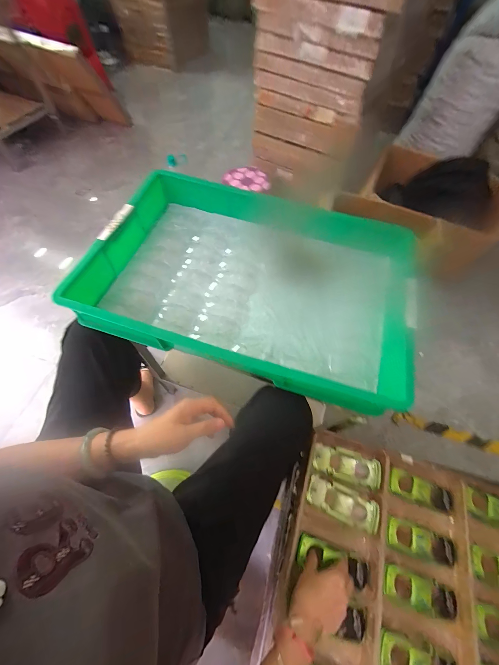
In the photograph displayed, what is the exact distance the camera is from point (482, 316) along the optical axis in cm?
113.4

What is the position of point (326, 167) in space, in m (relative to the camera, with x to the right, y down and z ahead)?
(0.369, -0.790, 1.244)

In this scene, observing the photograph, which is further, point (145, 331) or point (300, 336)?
point (300, 336)

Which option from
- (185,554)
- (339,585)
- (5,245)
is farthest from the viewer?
(5,245)

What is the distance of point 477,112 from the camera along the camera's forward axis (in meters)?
1.200

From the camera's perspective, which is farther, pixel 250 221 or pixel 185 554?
pixel 250 221

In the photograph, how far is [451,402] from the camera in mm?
949

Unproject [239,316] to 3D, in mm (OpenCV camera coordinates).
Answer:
(-19, -31, 484)

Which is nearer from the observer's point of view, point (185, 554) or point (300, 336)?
point (185, 554)

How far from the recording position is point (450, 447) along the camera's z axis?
88.0cm

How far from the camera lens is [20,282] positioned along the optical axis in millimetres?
1095

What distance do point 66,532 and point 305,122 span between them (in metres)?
1.358

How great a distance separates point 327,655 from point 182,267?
71.8 cm

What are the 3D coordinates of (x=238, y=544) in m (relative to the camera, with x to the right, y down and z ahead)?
(-0.021, 0.409, 0.500)

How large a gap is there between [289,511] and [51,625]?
45.0 centimetres

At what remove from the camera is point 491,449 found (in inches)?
34.62

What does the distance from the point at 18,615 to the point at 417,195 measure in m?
1.492

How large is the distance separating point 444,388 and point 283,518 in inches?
32.14

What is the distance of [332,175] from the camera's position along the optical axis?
127.7 centimetres

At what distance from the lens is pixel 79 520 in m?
0.223

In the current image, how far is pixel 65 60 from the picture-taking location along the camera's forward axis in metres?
1.574

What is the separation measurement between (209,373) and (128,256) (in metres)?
0.429

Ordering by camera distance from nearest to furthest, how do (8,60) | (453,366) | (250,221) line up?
(250,221) < (453,366) < (8,60)
